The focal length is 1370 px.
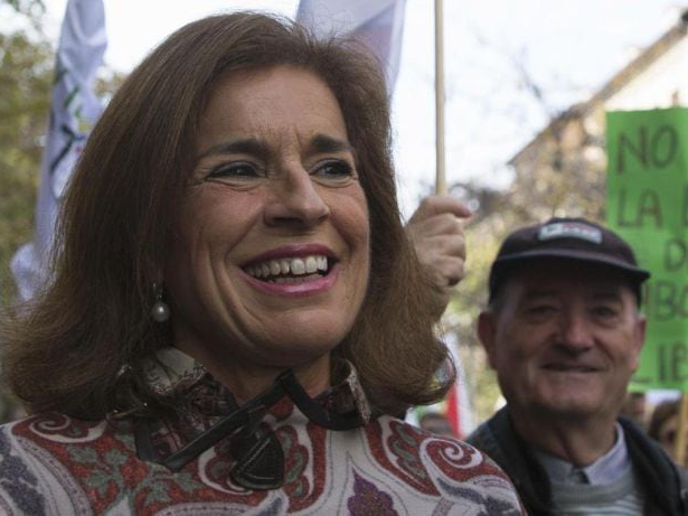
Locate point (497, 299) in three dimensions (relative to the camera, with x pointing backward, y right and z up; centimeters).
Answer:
(-373, 42, -11)

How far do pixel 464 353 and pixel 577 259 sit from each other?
31354 millimetres

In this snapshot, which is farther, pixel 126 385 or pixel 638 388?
pixel 638 388

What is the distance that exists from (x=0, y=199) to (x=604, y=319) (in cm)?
1501

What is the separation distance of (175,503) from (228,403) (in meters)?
0.22

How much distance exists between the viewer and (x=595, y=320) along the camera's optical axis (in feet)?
11.8

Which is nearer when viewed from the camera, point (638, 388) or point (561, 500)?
point (561, 500)

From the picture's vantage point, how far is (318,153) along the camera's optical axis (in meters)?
2.30

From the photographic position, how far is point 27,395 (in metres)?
2.28

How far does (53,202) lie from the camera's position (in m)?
5.42

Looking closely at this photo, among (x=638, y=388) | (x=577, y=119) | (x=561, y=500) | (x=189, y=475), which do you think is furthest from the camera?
(x=577, y=119)

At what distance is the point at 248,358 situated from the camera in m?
2.23

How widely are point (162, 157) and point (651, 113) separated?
4326mm

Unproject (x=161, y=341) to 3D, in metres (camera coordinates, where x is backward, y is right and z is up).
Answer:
(-2.32, -0.31, -0.14)

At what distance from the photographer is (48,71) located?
18451 millimetres

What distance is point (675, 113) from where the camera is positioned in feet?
20.3

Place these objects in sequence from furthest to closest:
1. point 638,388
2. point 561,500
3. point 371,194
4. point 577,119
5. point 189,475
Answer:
point 577,119 > point 638,388 > point 561,500 > point 371,194 > point 189,475

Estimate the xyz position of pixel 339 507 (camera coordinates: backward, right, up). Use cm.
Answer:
(-213, -1, -39)

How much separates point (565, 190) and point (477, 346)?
725cm

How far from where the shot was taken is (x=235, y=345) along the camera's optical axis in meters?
2.20

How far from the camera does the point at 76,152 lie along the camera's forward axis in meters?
5.77

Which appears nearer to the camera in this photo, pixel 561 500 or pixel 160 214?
pixel 160 214

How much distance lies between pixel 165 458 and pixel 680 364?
13.2 feet
